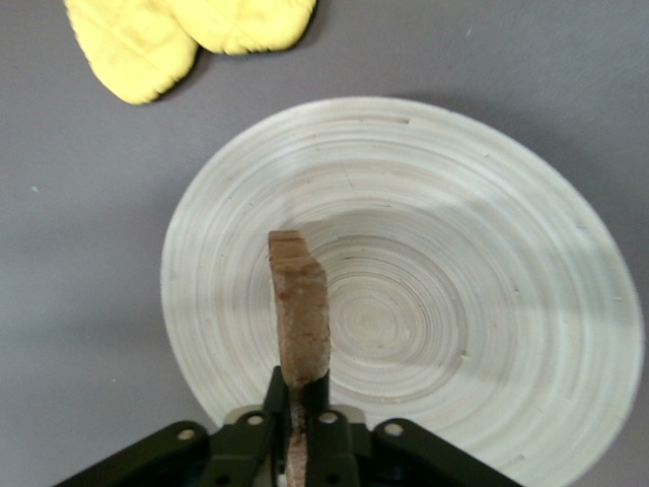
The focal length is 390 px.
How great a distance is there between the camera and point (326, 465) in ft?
0.292

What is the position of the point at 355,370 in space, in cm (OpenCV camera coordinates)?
(2.1, 9.3, 29.1)

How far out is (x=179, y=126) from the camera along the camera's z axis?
0.956 ft

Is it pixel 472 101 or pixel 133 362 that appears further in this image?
pixel 133 362

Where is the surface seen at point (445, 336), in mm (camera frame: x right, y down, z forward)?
(80, 61, 263)

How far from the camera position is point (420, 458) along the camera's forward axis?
0.317 feet

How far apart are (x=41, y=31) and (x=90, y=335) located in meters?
0.276

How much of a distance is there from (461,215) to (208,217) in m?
0.169

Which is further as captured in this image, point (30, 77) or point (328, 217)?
point (30, 77)

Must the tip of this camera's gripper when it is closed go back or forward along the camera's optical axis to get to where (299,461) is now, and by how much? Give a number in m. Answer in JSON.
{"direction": "back", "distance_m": 0.033}

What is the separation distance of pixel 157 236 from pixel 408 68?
237 mm

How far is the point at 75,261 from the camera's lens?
1.220 feet

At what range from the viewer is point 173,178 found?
0.307m

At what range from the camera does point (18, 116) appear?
0.335m

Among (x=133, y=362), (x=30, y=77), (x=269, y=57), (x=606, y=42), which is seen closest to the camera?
(x=606, y=42)

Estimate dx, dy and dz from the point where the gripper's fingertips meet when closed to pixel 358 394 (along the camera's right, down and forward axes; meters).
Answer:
(0.034, 0.052, 0.129)

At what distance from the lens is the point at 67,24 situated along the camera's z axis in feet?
0.957

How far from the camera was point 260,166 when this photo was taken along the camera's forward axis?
24.9 centimetres

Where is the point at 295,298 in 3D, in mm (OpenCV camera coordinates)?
(-11, 18, 133)

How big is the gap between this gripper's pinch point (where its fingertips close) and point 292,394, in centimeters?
2.4

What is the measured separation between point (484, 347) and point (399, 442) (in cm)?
17.4

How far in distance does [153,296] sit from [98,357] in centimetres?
11.9

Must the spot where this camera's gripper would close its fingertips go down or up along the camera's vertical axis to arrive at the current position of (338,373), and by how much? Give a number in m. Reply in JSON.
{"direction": "down", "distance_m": 0.037}

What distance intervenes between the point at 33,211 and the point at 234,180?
24.4cm

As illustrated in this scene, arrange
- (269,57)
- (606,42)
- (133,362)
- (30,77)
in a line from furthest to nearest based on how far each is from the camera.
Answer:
1. (133,362)
2. (30,77)
3. (269,57)
4. (606,42)

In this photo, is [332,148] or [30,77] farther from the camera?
[30,77]

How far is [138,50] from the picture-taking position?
10.35 inches
